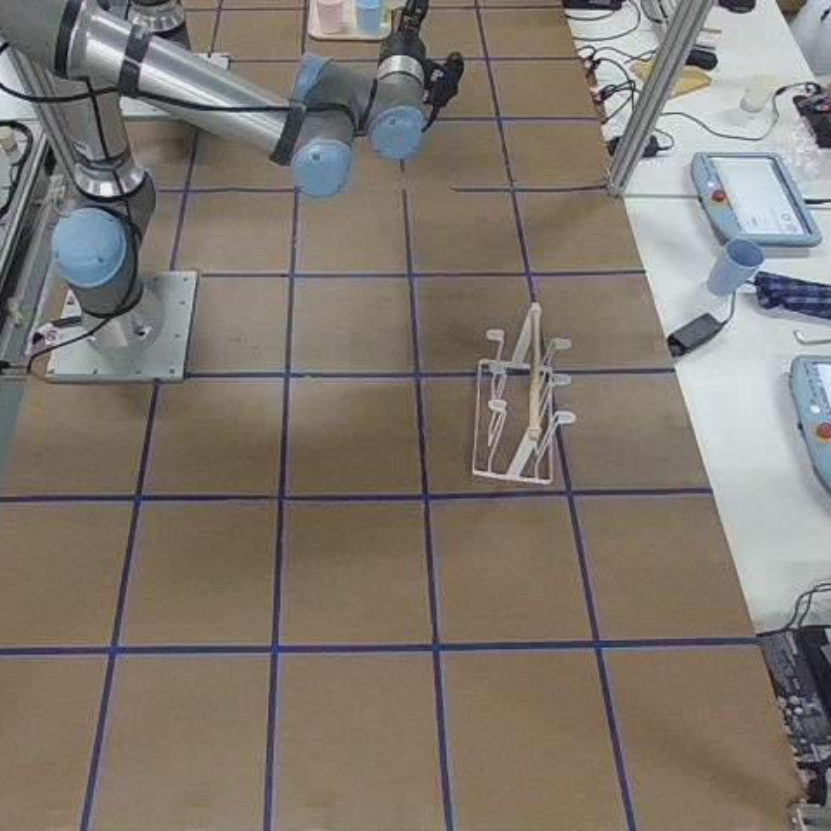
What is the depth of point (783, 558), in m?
1.082
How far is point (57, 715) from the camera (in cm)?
90.2
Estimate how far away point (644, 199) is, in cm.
150.3
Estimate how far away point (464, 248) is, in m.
1.334
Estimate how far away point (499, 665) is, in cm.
93.0
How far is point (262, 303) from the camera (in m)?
1.261
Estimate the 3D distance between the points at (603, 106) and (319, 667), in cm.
152.5
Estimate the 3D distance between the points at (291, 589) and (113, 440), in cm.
41.4
